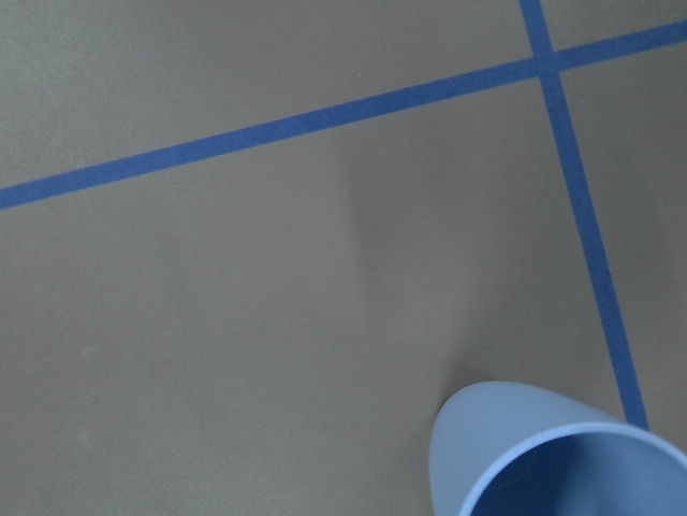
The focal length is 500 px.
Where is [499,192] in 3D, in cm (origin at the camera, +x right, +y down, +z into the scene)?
(7.5, -3.3, 24.2)

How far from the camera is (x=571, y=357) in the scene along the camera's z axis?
242 millimetres

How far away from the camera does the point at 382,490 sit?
0.798 feet

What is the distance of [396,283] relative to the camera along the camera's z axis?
242 mm

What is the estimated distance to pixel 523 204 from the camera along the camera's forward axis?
0.794ft

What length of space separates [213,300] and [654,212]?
0.717ft

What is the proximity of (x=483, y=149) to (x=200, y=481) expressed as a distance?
0.212 metres

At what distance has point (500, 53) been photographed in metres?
0.242

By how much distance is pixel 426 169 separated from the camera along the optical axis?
24.2 cm

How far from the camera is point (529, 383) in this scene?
0.243 m

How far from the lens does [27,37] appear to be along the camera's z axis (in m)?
0.244

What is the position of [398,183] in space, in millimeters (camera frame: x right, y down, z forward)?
(27, -38, 242)

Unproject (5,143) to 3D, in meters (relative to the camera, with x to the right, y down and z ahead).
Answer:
(-0.166, -0.057, 0.243)

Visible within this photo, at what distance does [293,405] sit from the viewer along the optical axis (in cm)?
24.3

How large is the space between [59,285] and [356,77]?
0.176 metres

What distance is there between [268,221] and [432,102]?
0.098 metres

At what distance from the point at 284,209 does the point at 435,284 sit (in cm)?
8.1

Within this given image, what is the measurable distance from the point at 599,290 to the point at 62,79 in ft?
0.922
